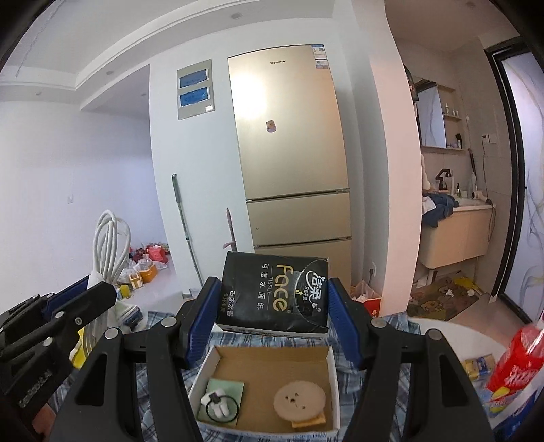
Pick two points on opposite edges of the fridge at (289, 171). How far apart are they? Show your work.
True size ≈ 51.8 cm
Endpoints: (242, 177), (346, 164)
Size in pixels = sqrt((346 - 242)^2 + (177 - 164)^2) = 105 px
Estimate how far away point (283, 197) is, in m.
1.029
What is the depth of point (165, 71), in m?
1.328
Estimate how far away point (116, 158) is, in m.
2.378
